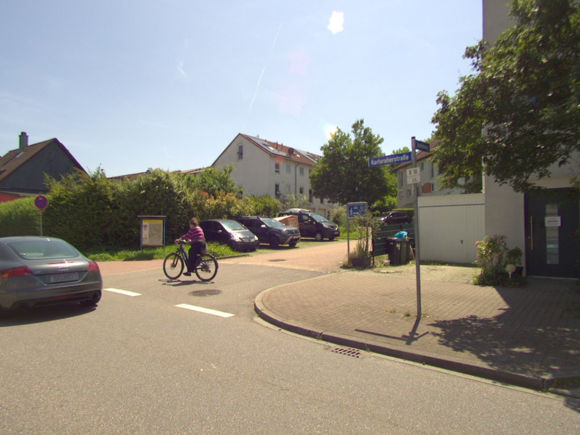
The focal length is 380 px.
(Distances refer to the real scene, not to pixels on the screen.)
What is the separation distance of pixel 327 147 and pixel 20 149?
32.0 meters

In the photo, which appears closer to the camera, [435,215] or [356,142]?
[435,215]

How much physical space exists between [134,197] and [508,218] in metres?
15.0

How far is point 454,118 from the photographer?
645cm

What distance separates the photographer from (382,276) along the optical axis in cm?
1050

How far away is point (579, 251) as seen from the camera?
9256mm

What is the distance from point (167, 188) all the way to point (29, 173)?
813 inches

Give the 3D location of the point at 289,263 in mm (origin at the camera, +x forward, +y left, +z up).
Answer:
(13400, 29, -1568)

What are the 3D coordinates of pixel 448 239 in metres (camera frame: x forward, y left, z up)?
(14.29, -5.73, -0.78)

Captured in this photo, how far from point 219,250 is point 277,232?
9821 mm

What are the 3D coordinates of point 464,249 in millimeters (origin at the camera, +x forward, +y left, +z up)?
(13962, -6117, -1099)

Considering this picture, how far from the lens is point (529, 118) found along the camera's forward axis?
20.8 ft

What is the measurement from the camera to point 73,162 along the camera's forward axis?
34.4 meters

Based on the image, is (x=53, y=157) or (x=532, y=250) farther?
(x=53, y=157)

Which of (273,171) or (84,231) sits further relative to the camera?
(273,171)

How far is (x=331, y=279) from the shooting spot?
33.1ft

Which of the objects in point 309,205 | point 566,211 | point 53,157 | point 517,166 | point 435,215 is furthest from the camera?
point 309,205

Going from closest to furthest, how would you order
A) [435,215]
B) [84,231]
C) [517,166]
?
[517,166], [435,215], [84,231]

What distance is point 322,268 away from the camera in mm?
12326

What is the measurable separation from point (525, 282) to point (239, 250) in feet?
39.6

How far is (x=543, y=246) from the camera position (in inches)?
379

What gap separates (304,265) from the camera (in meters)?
12.9

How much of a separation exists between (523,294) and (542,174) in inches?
103
